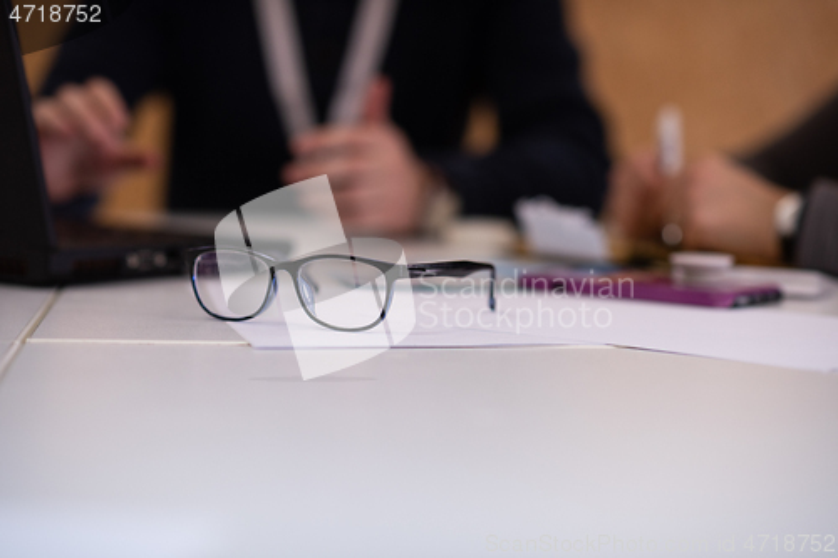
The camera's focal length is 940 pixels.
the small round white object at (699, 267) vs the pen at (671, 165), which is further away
The pen.

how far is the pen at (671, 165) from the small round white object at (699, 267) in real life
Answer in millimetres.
Approximately 296 mm.

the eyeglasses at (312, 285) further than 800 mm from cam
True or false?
False.

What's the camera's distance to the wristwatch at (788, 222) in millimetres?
Approximately 779 mm.

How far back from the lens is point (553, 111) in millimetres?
Approximately 1167 mm.

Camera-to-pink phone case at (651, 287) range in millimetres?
Approximately 551 mm.

